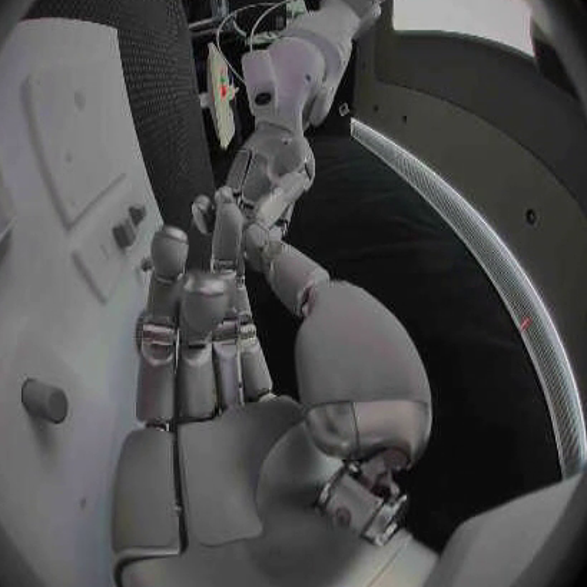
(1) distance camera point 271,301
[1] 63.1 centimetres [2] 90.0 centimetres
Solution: [2]
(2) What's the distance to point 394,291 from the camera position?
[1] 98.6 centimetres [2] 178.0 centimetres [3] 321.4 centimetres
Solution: [1]
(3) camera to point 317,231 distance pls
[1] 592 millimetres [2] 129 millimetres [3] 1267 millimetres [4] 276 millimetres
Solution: [3]
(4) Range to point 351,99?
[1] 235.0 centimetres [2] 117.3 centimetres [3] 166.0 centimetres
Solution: [1]
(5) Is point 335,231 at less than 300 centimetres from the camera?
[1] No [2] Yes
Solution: [2]
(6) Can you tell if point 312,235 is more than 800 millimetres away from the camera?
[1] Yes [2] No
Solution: [1]
